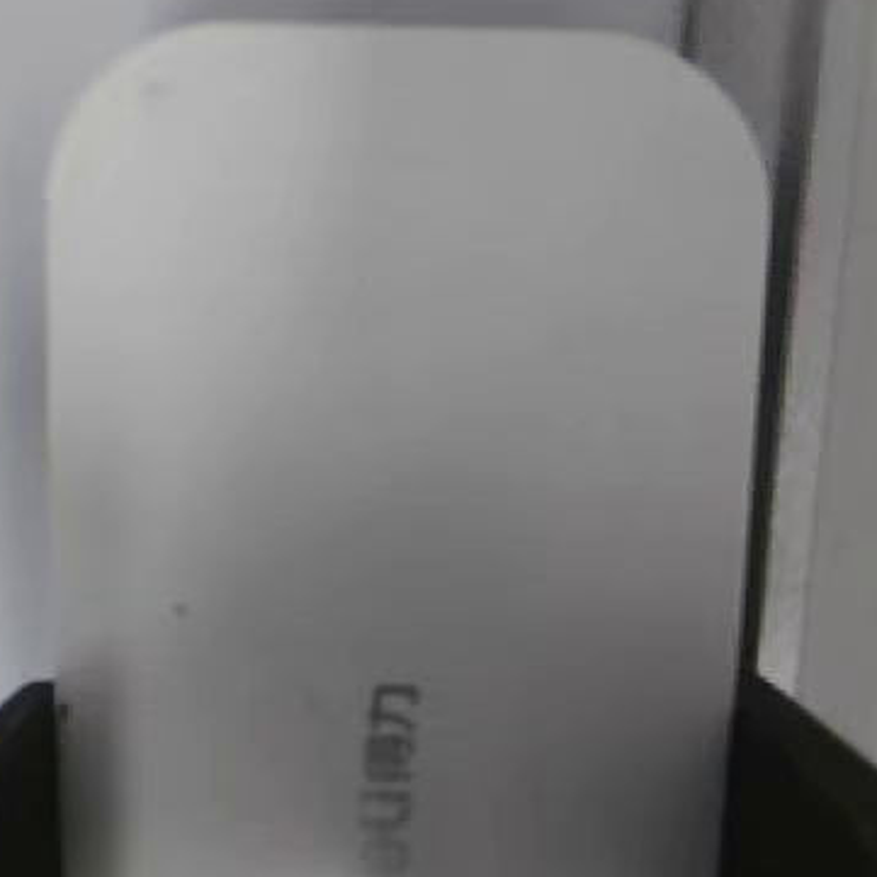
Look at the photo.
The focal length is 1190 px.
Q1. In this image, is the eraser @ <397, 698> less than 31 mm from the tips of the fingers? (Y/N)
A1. Y.

